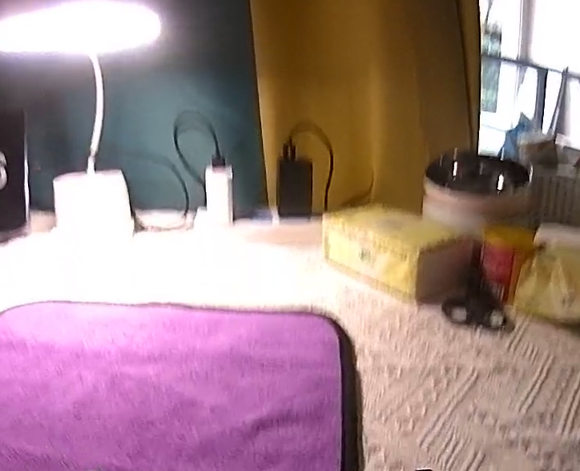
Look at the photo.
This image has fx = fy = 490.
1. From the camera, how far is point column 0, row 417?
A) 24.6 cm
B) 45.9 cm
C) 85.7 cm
A
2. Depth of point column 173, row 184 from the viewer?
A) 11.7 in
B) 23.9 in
B
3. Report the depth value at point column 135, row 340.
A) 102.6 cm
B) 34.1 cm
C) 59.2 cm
B
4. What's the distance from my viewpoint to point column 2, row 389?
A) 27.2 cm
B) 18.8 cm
A
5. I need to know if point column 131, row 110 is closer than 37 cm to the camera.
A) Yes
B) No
B
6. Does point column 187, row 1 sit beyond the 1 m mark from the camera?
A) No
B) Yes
A
